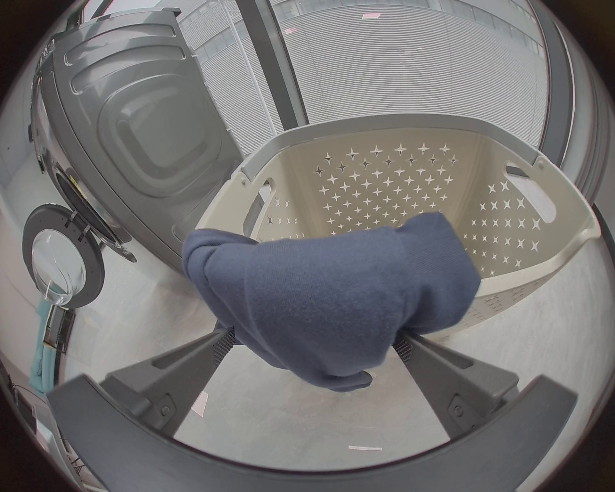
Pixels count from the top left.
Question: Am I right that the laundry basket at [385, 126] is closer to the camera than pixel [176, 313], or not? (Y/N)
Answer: Y

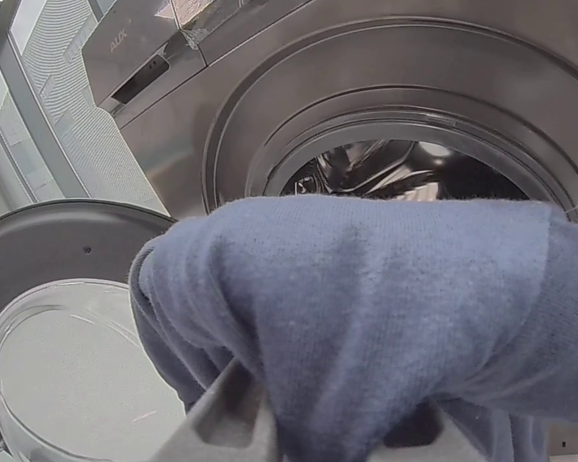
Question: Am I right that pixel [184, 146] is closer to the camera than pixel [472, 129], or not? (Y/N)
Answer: N

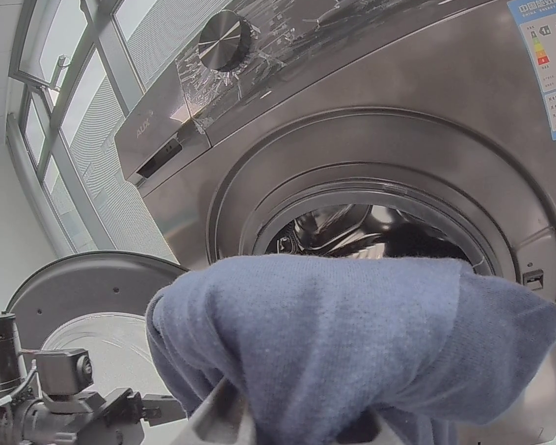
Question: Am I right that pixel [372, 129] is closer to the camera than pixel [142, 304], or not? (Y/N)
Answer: Y

